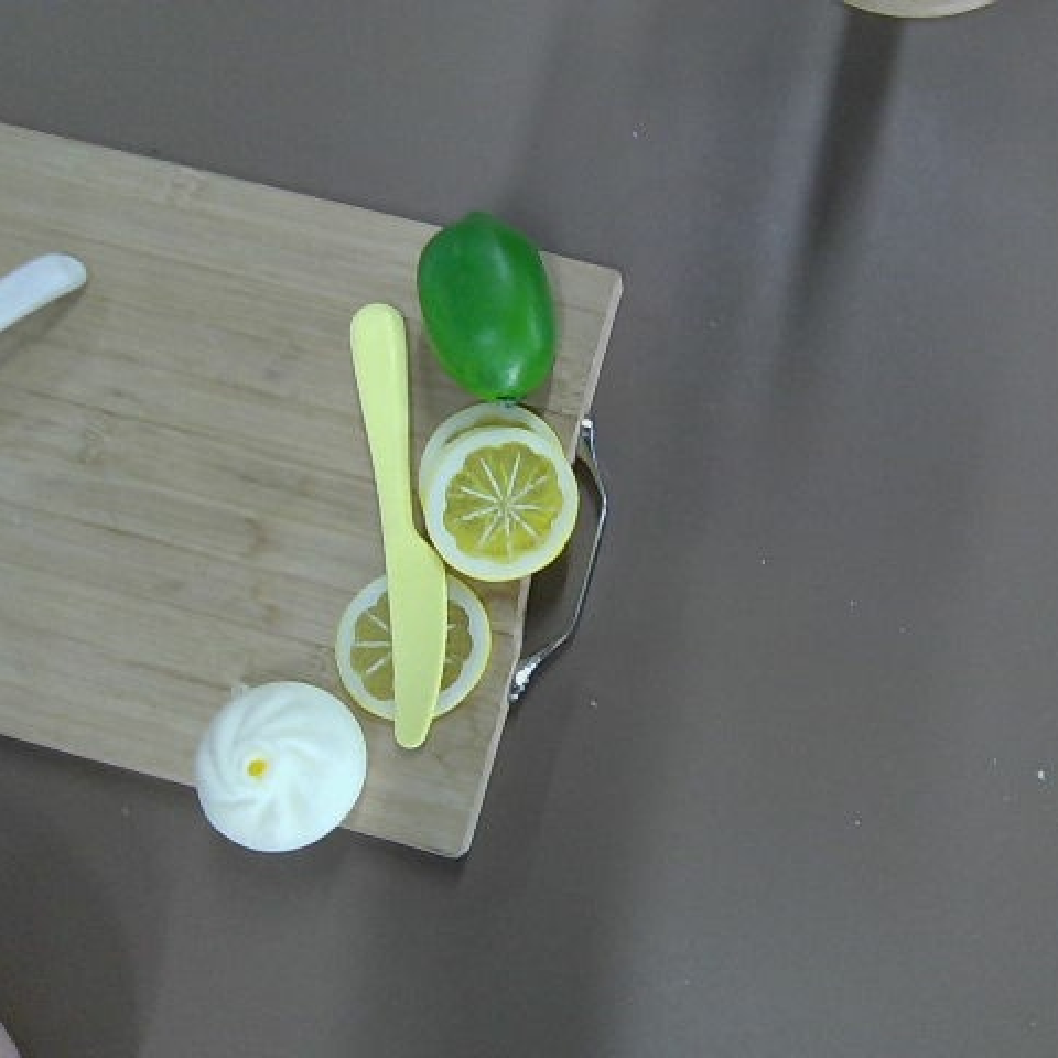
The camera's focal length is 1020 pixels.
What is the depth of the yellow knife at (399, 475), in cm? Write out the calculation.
Physical size ≈ 17.1 cm
Edges: (380, 305), (428, 733)
Apparent size = √((428 - 380)² + (733 - 305)²) = 431 px
Depth = focal length × physical size / apparent size = 1020 × 17.1 / 431 = 40.5 cm
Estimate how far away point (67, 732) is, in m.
0.39
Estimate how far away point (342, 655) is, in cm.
39.3
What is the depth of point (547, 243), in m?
0.44
